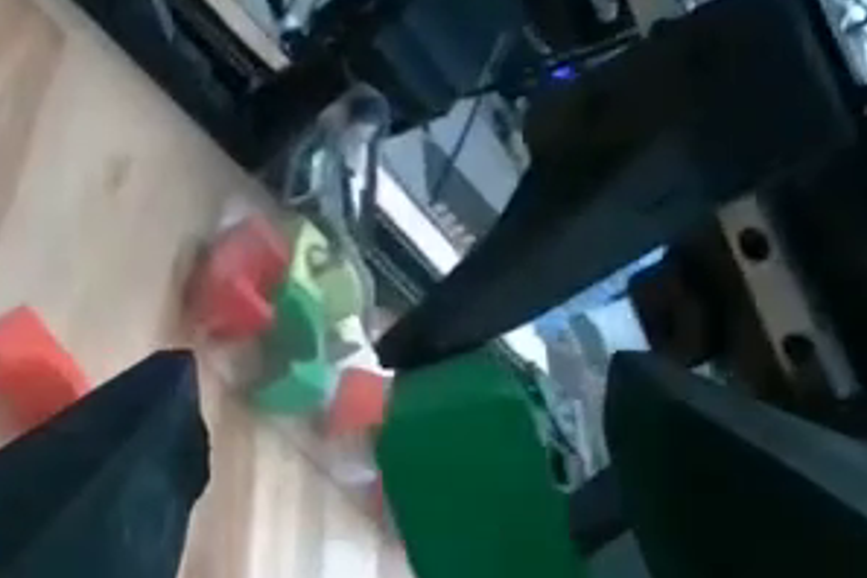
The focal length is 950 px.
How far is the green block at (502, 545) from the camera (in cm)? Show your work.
True size ≈ 1.4 cm
Edge pixels: (417, 573), (567, 525)
Size in the image = √((567 − 417)² + (573 − 525)²) = 157 px
Depth = focal length × true size ÷ size in the image = 950 × 1.4 ÷ 157 = 8.5 cm
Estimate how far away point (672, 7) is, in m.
0.176
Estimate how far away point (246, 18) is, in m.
0.680
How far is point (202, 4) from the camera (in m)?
0.628
